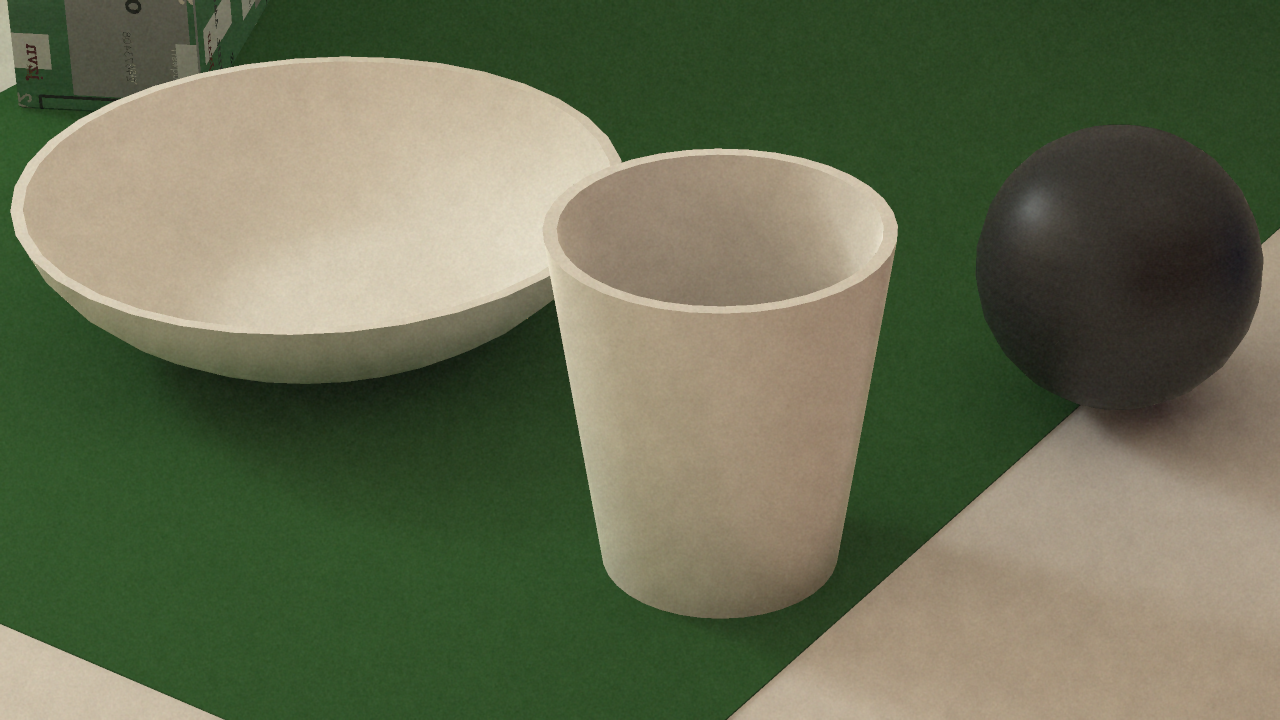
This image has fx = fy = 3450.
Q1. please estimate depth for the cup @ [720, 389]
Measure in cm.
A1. 70.5 cm.

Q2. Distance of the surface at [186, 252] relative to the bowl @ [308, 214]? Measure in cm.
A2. Just about 3.6 cm.

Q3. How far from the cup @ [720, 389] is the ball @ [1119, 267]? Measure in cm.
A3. Close to 11.9 cm.

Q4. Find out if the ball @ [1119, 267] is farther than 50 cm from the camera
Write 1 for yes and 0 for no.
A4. 1

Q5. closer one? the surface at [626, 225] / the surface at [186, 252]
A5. Looks like the surface at [626, 225].

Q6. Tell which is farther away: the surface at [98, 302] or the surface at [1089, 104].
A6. The surface at [1089, 104] is farther.

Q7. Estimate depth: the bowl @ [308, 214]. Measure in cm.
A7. The depth is 89.9 cm.

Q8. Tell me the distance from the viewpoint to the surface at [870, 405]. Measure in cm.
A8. The camera is 82.1 cm from the surface at [870, 405].

